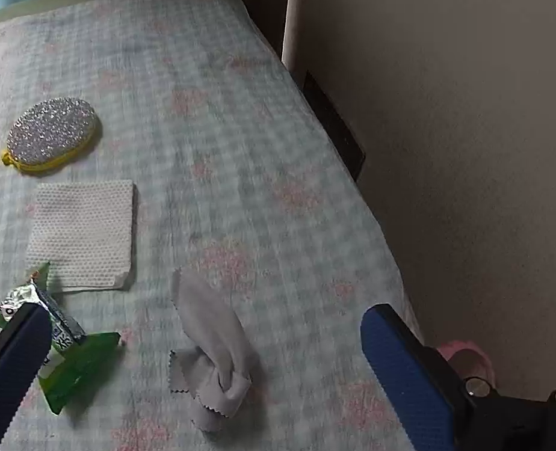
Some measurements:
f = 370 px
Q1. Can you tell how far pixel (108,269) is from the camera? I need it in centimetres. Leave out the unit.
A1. 28

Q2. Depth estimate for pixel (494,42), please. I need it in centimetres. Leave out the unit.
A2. 30

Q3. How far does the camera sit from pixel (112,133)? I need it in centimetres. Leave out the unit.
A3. 36

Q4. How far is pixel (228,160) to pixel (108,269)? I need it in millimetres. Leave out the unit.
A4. 152

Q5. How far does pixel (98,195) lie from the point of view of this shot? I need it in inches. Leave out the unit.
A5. 12

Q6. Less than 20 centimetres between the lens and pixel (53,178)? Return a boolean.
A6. false

